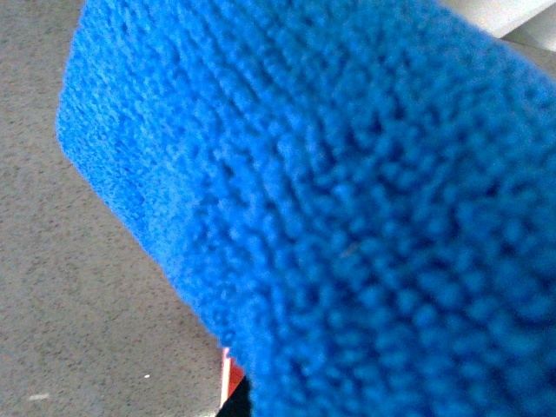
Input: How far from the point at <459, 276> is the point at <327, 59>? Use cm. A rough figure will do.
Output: ~4 cm
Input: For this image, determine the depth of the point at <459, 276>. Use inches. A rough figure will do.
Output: I'd estimate 2 in.
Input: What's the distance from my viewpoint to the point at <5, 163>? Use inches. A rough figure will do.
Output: Its depth is about 13 in.
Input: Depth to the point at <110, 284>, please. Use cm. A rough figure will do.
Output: Close to 33 cm.
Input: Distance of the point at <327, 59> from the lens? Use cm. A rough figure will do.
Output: Its depth is about 6 cm.
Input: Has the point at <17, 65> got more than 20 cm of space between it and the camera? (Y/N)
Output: Y
